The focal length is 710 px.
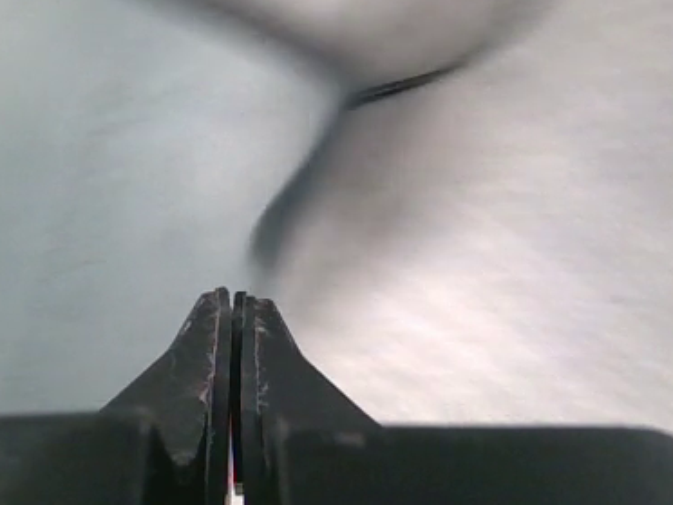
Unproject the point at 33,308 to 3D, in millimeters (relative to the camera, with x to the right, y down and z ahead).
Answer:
(-98, 18, 221)

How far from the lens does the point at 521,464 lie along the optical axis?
35 mm

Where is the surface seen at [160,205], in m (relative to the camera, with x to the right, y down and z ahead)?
(-0.051, -0.014, 0.201)

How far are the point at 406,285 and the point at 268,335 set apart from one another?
0.093 m

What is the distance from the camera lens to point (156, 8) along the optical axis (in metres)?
0.179

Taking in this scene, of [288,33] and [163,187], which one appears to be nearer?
[288,33]

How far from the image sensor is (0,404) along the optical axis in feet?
0.775

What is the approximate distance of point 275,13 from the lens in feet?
0.581

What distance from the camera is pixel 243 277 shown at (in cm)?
20.6

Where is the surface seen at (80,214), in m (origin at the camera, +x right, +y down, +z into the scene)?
(-0.077, -0.011, 0.206)

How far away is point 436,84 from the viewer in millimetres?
180

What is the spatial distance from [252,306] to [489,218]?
84mm

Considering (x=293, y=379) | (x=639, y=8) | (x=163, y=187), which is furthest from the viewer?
(x=163, y=187)

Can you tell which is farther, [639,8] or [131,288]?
[131,288]

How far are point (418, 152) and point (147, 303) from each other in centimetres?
9.4

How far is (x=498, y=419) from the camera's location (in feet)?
0.706

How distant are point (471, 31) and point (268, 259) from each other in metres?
0.081

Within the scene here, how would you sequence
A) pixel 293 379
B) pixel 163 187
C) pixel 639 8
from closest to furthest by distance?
1. pixel 293 379
2. pixel 639 8
3. pixel 163 187

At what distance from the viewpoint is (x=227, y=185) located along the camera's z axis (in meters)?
0.196

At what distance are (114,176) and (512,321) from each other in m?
0.120

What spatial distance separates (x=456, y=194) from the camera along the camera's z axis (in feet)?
0.625

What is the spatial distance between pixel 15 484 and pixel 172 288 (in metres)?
0.184

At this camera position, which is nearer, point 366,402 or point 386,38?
point 386,38
